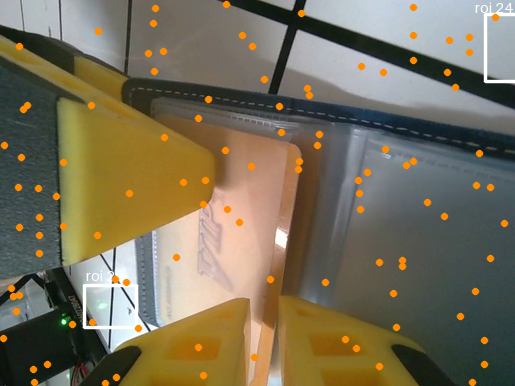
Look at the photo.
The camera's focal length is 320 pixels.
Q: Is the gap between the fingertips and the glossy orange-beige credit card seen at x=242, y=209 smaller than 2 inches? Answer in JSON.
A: {"value": true}
